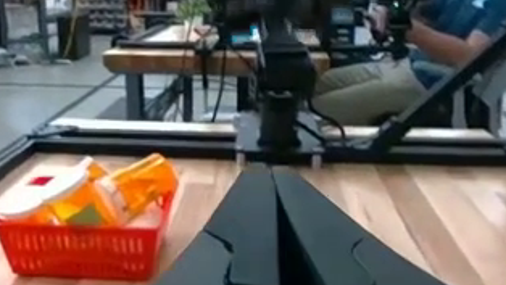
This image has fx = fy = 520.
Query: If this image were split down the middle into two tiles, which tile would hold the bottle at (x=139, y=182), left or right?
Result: left
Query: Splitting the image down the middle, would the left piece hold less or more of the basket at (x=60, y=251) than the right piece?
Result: more
